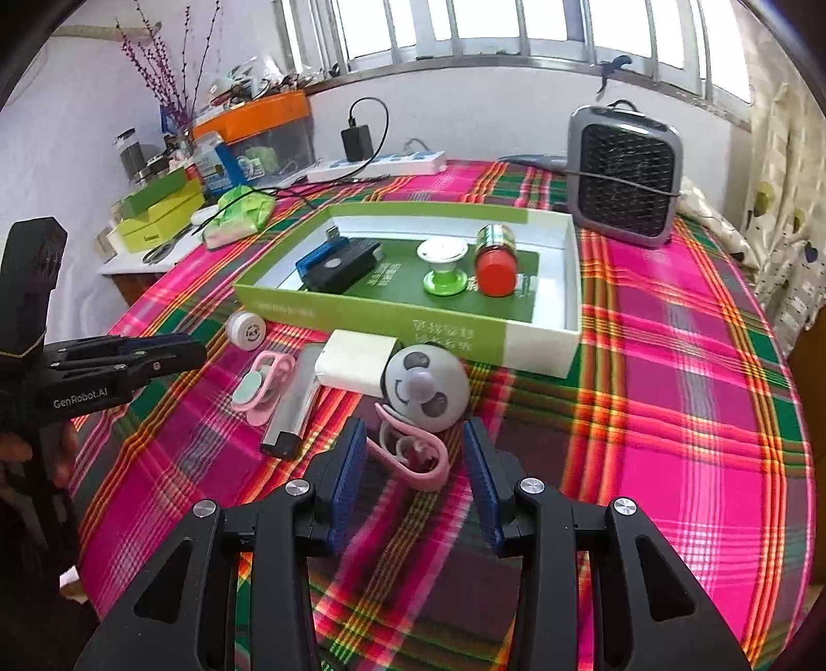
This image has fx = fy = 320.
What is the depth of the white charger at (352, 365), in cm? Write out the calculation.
True size ≈ 3.3 cm
Edges: (347, 390), (360, 333)
Apparent size = √((360 - 347)² + (390 - 333)²) = 58 px
Depth = focal length · true size / apparent size = 320 · 3.3 / 58 = 18.2 cm
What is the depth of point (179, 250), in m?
0.443
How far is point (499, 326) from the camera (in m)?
0.151
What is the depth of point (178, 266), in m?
0.376
